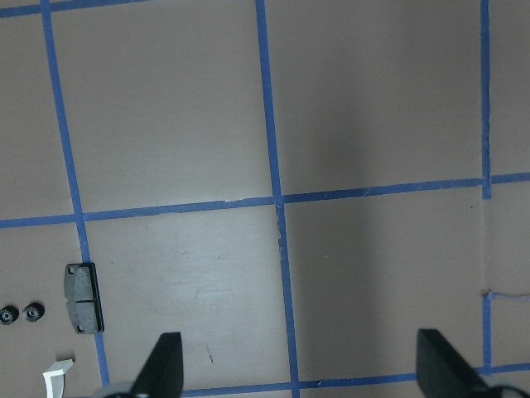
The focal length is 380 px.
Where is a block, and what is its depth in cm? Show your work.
Location: (85, 297)
Edge pixels: (77, 264), (88, 334)
Apparent size = √((88 − 77)² + (334 − 264)²) = 71 px
True size ≈ 8.8 cm
Depth = focal length × true size / apparent size = 380 × 8.8 / 71 = 47.1 cm
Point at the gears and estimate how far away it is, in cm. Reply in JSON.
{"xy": [33, 312], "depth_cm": 47.6}
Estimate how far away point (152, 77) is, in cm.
43.4
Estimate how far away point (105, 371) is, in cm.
49.0
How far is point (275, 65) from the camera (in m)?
0.430
